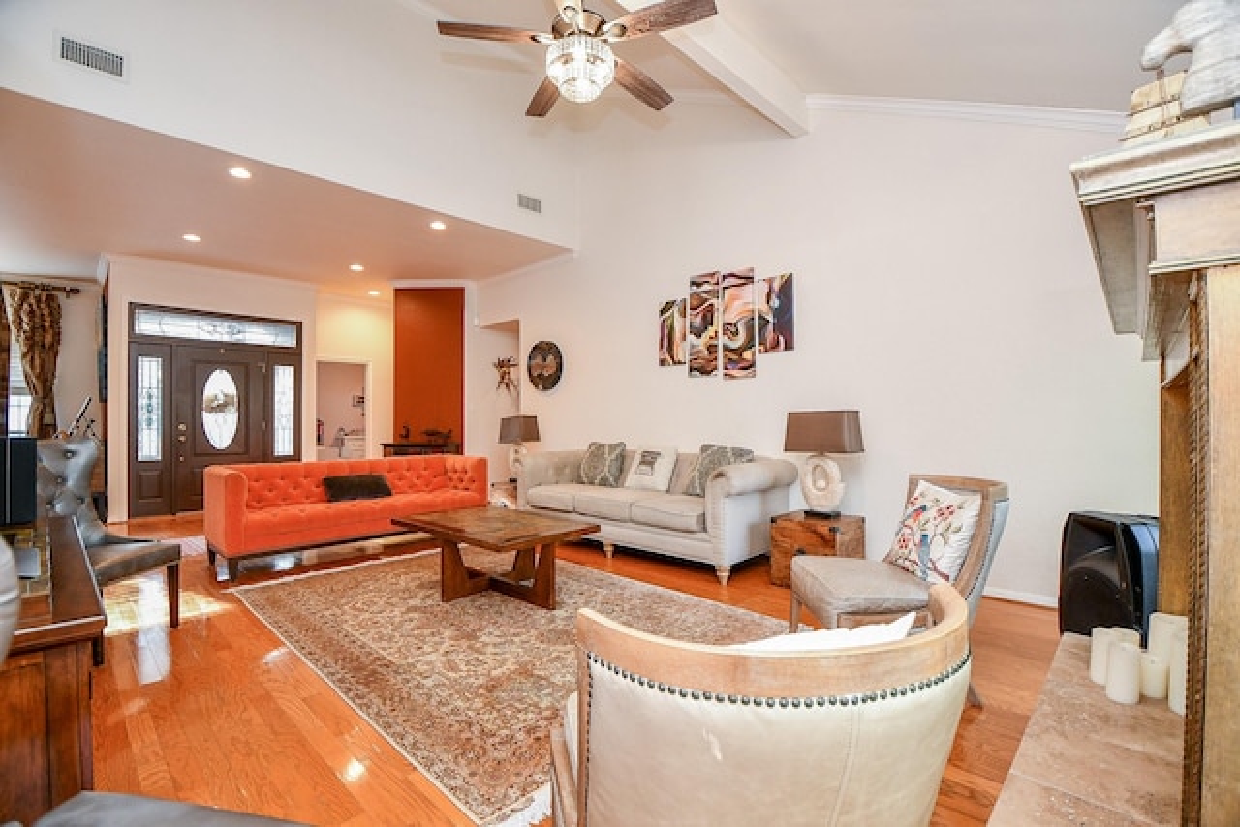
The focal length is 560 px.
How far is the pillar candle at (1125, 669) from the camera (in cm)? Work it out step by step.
Edges: (1124, 642), (1122, 704)
Real size ~ 14.5 cm
Apparent size = sqrt((1124 - 1122)**2 + (704 - 642)**2) = 62 px
Depth = focal length * real size / apparent size = 560 * 14.5 / 62 = 131.0 cm
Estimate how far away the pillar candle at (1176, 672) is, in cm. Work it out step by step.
Edges: (1179, 631), (1177, 715)
Real size ~ 18.6 cm
Apparent size = sqrt((1179 - 1177)**2 + (715 - 631)**2) = 84 px
Depth = focal length * real size / apparent size = 560 * 18.6 / 84 = 124.0 cm
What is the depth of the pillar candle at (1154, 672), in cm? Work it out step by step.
Edges: (1153, 653), (1151, 699)
Real size ~ 10.8 cm
Apparent size = sqrt((1153 - 1151)**2 + (699 - 653)**2) = 46 px
Depth = focal length * real size / apparent size = 560 * 10.8 / 46 = 131.5 cm
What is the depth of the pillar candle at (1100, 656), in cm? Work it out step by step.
Edges: (1100, 627), (1096, 684)
Real size ~ 14.6 cm
Apparent size = sqrt((1100 - 1096)**2 + (684 - 627)**2) = 57 px
Depth = focal length * real size / apparent size = 560 * 14.6 / 57 = 143.4 cm
